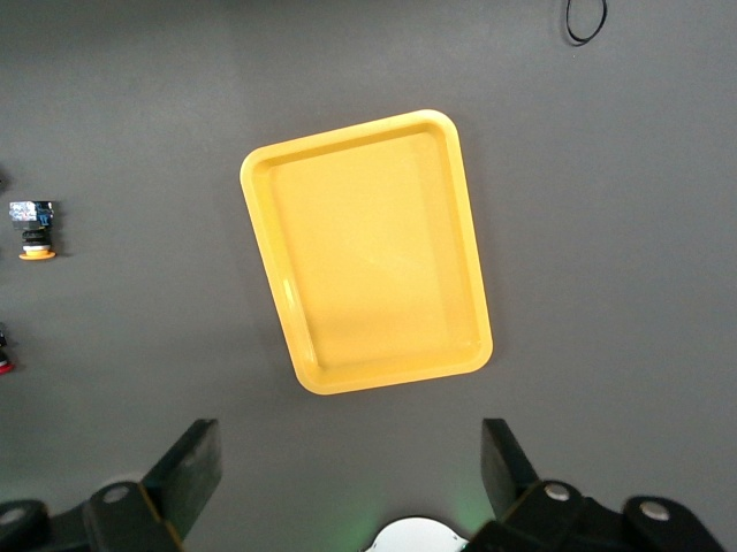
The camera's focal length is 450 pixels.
distance the point at <389, 421> and the point at <137, 119>
Use cm. Round it. 53 centimeters.
distance camera the yellow tray near <369, 254>
Use cm. Round it. 58 centimeters.
Which has the larger depth value, the point at <399, 435> or the point at <222, 99>? The point at <399, 435>.
What distance is the point at <137, 119> from the camera at? Use cm. Round it. 56 centimeters.
